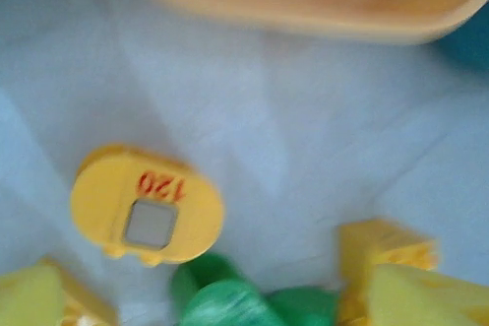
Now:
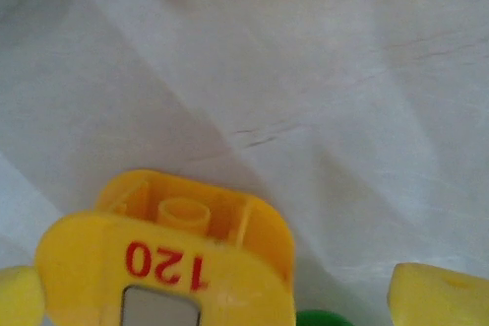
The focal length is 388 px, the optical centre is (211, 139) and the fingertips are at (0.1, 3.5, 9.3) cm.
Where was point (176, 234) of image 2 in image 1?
[171, 167]
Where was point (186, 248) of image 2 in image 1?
[176, 175]
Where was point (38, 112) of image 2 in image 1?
[55, 95]
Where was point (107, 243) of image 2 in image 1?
[129, 172]
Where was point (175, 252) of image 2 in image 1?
[169, 177]
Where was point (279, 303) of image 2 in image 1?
[217, 210]
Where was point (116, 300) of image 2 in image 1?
[127, 210]
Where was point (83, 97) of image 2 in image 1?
[88, 90]
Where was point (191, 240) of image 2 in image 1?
[179, 171]
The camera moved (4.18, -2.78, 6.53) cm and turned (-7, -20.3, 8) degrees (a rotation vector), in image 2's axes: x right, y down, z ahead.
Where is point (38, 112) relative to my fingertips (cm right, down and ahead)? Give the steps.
Match in image 1: (55, 95)
Lens distortion: small
Without the rotation = (55, 95) rotated by (7, 20.3, -8) degrees = (191, 63)
Disparity in x = 191 - 38 = 153 px
Pixels from centre = 191 - 211 = -20 px
Depth = (focal length × move right - pixels from centre × move ahead) / disparity = (388 × 4.18 - (-20) × 6.53) / 153 = (1621.84 - (-130.6)) / 153 = 1752.44 / 153 = 11.5 cm
Right of the camera = (x - centre x) × depth / focal length = (38 - 211) × 11.5 / 388 = -5.1 cm
Down from the camera = (y - centre y) × depth / focal length = (112 - 139) × 11.5 / 388 = -0.8 cm
From the fingertips = (right, down, depth) - fingertips = (-5.1, -0.8, 11.5) - (0.1, 3.5, 9.3) = (-5.2, -4.3, 2.2) cm
Between the fingers? no
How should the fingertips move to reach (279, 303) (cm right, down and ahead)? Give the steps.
Match in image 1: (217, 210)
Lens distortion: small
Without the rotation = (217, 210) rotated by (7, 20.3, -8) degrees = (367, 153)
Disparity in y = 153 - 303 = -150 px
Pixels from centre = 153 - 139 = 14 px
Depth = (focal length × move down - pixels from centre × move ahead) / disparity = (388 × (-2.78) - 14 × 6.53) / (-150) = (-1078.64 - 91.42) / (-150) = -1170.06 / (-150) = 7.8 cm
Right of the camera = (x - centre x) × depth / focal length = (279 - 211) × 7.8 / 388 = 1.4 cm
Down from the camera = (y - centre y) × depth / focal length = (303 - 139) × 7.8 / 388 = 3.3 cm
From the fingertips = (right, down, depth) - fingertips = (1.4, 3.3, 7.8) - (0.1, 3.5, 9.3) = (1.3, -0.2, -1.5) cm
Between the fingers? yes
